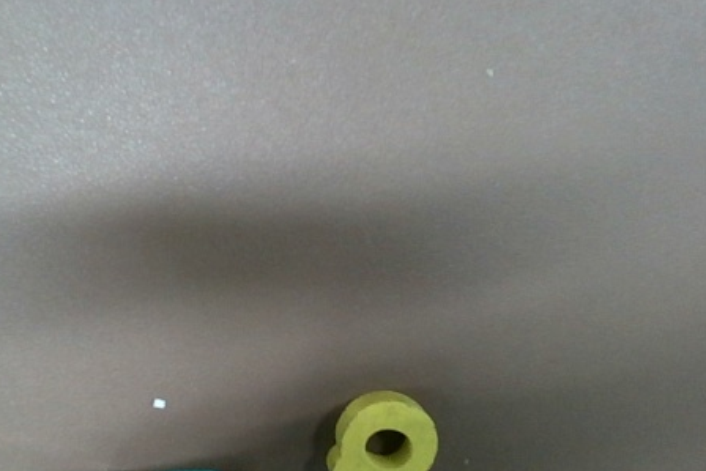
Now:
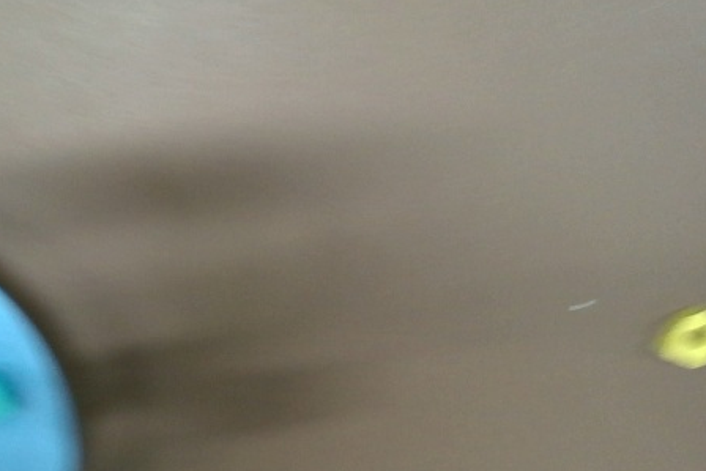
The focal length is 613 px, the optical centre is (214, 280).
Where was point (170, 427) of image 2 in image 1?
out of view
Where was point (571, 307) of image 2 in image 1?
[127, 418]
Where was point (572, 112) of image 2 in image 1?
[31, 72]
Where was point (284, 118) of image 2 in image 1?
out of view
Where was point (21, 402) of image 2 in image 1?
out of view
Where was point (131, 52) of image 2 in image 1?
out of view
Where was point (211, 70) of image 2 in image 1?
out of view
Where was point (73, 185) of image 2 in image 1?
out of view
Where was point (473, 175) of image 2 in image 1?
out of view
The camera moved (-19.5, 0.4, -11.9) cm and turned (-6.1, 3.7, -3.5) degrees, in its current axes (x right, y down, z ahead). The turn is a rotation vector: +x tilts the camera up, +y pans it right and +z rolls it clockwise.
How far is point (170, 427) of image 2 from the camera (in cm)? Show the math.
In image 1: out of view, so can't triangulate
Depth ≈ 27.4 cm
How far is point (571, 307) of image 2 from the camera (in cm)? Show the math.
In image 1: (127, 418)
Lens distortion: small
Without the rotation = (127, 418) rotated by (6.1, -3.7, 3.5) degrees = (82, 345)
Shift in x = 82 − 571 = -489 px
Pixels from centre = 82 − 214 = -132 px
Depth = (focal length × move right − pixels from centre × move ahead) / shift = (613 × (-19.5) − (-132) × (-11.9)) / (-489) = (-11953.5 − 1570.8) / (-489) = -13524.3 / (-489) = 27.7 cm
